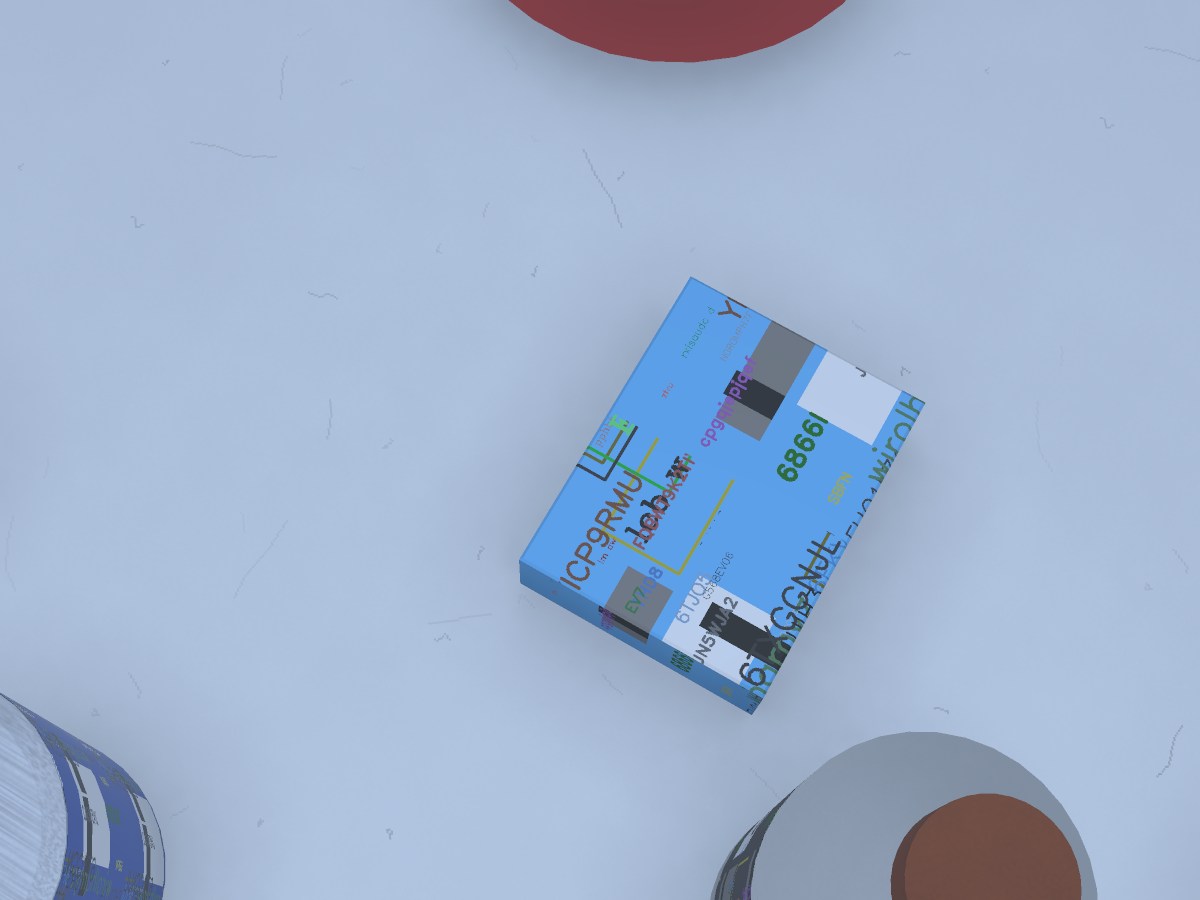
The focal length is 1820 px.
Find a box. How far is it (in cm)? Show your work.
Pixel: (719, 494)
Opposite edges: (631, 646), (806, 339)
Size in the image = sqrt((806 - 631)**2 + (646 - 339)**2) = 353 px
Actual size ~ 9.5 cm
Distance = focal length * actual size / size in the image = 1820 * 9.5 / 353 = 49.0 cm
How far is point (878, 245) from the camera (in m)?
0.530
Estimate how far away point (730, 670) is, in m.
0.463
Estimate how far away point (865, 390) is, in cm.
48.6
